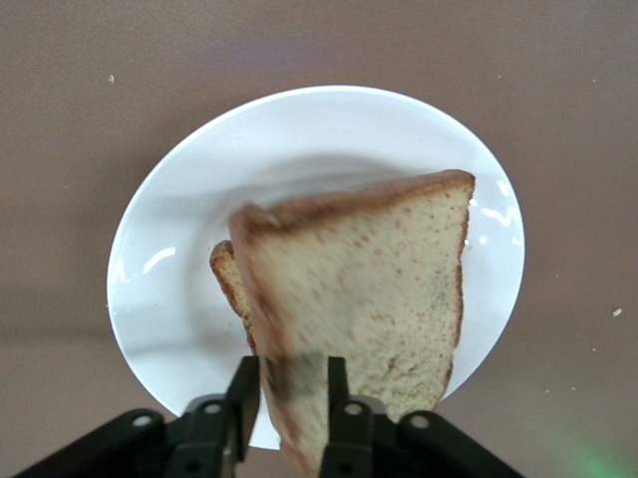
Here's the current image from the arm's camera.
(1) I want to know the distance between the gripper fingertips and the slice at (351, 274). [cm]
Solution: 5.1
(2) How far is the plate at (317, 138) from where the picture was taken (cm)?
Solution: 18.2
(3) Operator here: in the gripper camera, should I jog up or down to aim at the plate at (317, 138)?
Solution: up
